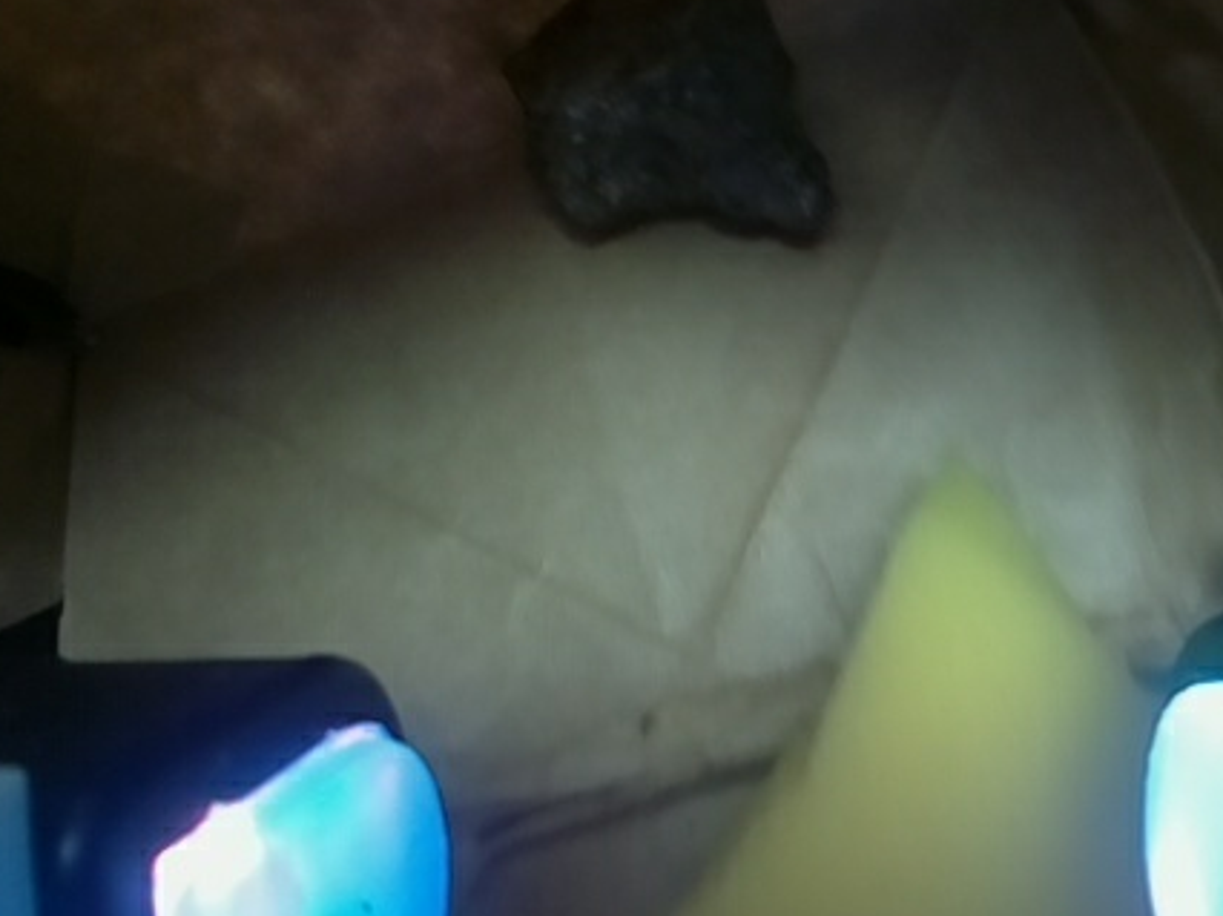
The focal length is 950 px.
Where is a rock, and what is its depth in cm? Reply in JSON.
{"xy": [653, 87], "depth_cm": 10.4}
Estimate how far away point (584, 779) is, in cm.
10.6
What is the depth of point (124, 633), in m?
0.118
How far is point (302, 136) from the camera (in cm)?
13.0
